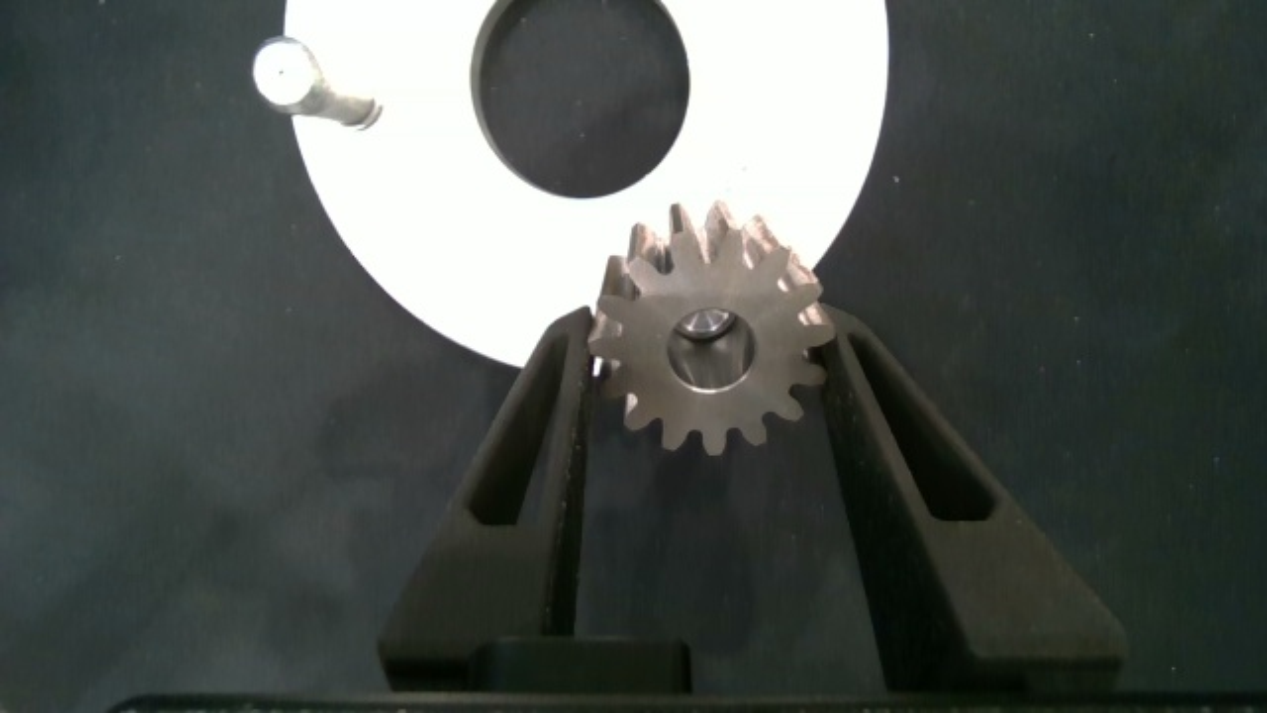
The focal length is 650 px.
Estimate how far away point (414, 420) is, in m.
0.18
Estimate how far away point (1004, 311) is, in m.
0.16
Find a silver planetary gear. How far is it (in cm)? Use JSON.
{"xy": [737, 353], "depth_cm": 11.4}
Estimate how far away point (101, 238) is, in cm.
17.4
